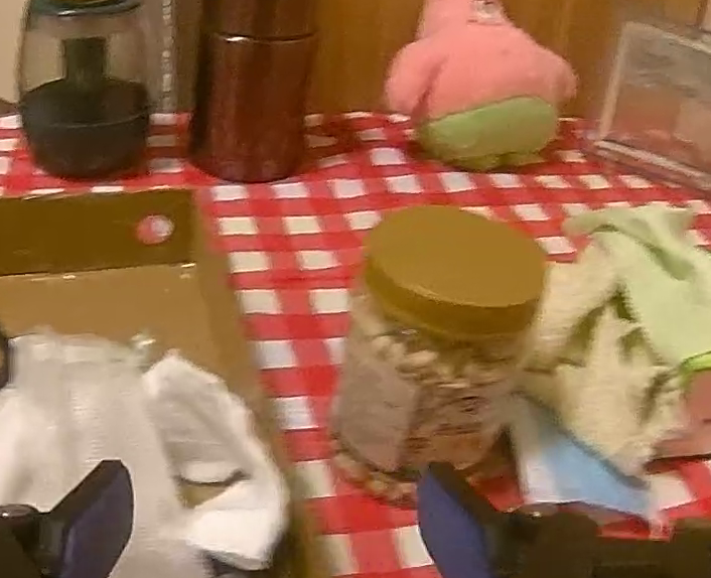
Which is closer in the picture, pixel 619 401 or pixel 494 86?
pixel 619 401

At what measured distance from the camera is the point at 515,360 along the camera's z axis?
358mm

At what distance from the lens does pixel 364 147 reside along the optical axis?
0.746 m

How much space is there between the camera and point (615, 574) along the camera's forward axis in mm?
86

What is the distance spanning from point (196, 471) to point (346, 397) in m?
0.086

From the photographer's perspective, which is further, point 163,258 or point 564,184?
point 564,184

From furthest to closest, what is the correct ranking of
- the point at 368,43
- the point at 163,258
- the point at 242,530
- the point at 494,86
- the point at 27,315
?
the point at 368,43 → the point at 494,86 → the point at 163,258 → the point at 27,315 → the point at 242,530

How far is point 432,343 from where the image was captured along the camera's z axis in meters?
0.343

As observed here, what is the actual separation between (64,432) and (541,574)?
0.272 metres

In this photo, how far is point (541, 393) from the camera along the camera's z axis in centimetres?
44.5

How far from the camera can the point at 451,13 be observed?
0.704 m

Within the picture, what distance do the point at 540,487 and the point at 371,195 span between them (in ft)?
1.161

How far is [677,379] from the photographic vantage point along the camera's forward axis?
399mm

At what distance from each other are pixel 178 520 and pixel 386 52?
60.0cm

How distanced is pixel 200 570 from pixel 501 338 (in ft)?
0.552

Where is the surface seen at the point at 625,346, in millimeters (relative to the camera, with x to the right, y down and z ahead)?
(164, 34, 434)

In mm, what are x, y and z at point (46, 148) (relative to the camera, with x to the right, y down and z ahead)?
(-266, -123, 606)

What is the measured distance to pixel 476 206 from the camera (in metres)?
0.671

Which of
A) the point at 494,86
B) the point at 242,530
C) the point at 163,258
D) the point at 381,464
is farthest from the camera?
the point at 494,86

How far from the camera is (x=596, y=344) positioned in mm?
431

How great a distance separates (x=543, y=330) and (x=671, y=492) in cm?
12.9

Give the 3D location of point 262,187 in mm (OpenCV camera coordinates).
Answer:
(-82, -90, 657)

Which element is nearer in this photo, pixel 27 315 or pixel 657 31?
pixel 27 315
